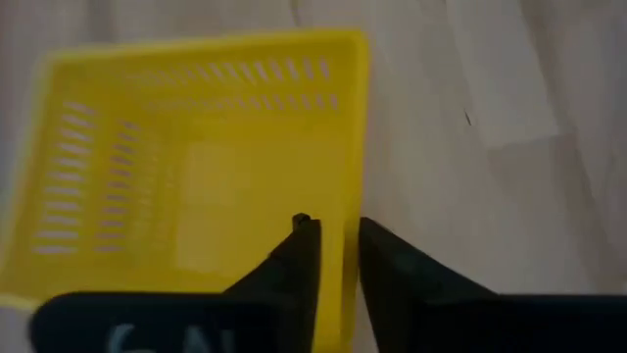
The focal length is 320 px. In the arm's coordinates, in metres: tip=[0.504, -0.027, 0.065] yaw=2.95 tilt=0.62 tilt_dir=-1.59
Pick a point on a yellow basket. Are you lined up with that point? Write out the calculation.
Yellow basket: pixel (197, 141)
Going straight down, the gripper lands at: (349, 243)
Offset right in the image ≈ -0.079 m
Offset up in the image ≈ 0.054 m
Image right, in the arm's axes = (cos(yaw), sin(yaw)) = (cos(2.95), sin(2.95)) = (-0.982, 0.190)
Image up, in the arm's axes = (-sin(yaw), cos(yaw)) = (-0.190, -0.982)
Move = offset right × image right + offset up × image up = -0.079 × (-0.982, 0.190) + 0.054 × (-0.190, -0.982) = (0.067, -0.068) m
Target = tip + move = (0.504, -0.027) + (0.067, -0.068) = (0.571, -0.095) m
Length of the move = √(0.067² + (-0.068)²) = 0.095 m
Lined up (within 0.02 m)? 0.095 ≥ 0.02, so no
